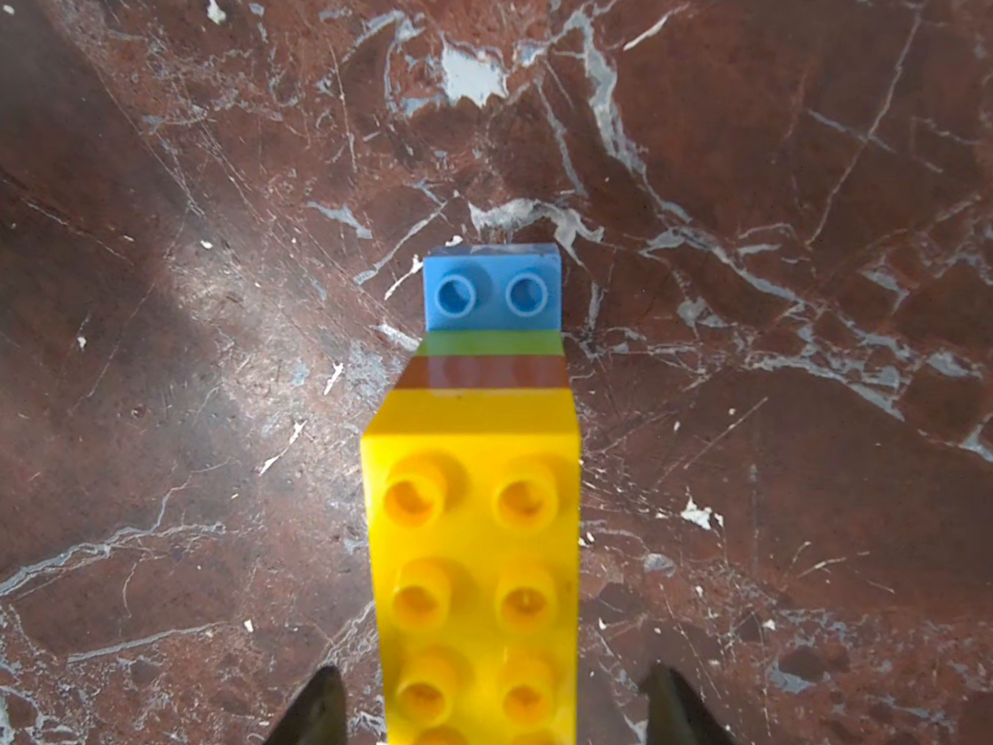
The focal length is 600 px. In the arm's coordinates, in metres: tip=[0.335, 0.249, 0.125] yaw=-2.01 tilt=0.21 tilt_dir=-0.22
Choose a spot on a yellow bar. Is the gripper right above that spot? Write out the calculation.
Yellow bar: at (477, 579)
Spot straight below the gripper: (495, 693)
Offset right in the picture ≈ -0.004 m
Offset up in the picture ≈ 0.019 m
Picture right, in the arm's axes = (cos(yaw), sin(yaw)) = (cos(-2.01), sin(-2.01)) = (-0.425, -0.905)
Picture up, in the arm's axes = (-sin(yaw), cos(yaw)) = (0.905, -0.425)
Move = offset right × picture right + offset up × picture up = -0.004 × (-0.425, -0.905) + 0.019 × (0.905, -0.425) = (0.019, -0.004) m
Goal = tip + move = (0.335, 0.249) + (0.019, -0.004) = (0.354, 0.245) m
Length of the move = √(0.019² + (-0.004)²) = 0.019 m
Lined up (within 0.02 m)? 0.019 < 0.02, so yes
